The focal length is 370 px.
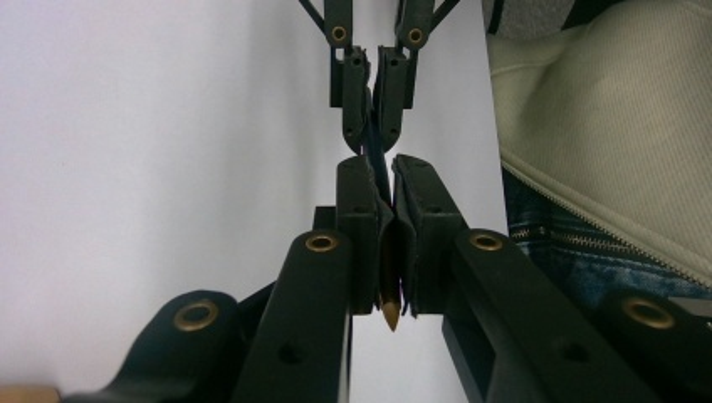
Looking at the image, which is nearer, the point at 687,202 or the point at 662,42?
the point at 687,202

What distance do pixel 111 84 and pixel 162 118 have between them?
0.042 meters

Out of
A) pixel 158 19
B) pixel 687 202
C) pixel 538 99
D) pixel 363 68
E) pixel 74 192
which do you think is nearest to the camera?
pixel 363 68

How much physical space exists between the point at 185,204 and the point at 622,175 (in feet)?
0.857

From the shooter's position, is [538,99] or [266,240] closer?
[266,240]

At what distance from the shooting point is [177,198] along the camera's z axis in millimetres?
222

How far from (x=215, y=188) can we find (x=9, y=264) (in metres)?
0.124

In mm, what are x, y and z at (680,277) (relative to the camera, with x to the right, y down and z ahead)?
(164, 38, 183)

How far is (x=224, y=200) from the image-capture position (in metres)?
0.222

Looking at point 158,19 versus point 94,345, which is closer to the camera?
point 94,345

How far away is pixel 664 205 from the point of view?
19.3cm

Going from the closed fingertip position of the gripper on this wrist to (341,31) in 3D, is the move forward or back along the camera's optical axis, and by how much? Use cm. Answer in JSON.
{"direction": "forward", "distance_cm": 2.0}

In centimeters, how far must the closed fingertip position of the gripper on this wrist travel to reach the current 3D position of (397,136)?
5.0

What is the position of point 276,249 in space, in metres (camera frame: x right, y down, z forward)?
(-0.048, 0.028, 0.217)

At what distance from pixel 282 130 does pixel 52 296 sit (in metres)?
0.164

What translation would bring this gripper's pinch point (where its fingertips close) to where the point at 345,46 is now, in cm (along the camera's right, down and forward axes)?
(-1.4, -5.9, 2.1)

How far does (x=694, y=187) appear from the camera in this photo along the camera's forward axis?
0.616ft

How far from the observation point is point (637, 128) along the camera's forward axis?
8.56 inches

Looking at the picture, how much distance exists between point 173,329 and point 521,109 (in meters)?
0.304

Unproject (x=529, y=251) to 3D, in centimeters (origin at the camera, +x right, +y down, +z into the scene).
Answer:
(12.6, 3.6, 26.5)

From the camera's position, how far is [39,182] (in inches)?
8.69

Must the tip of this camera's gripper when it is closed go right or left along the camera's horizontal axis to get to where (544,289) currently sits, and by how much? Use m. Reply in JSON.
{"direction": "right", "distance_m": 0.023}

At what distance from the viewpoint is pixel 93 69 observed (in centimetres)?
23.8

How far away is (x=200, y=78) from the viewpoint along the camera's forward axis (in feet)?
0.786

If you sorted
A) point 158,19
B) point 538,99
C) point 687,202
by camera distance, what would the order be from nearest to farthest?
point 687,202
point 158,19
point 538,99

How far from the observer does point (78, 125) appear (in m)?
0.229

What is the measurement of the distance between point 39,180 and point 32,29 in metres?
0.107
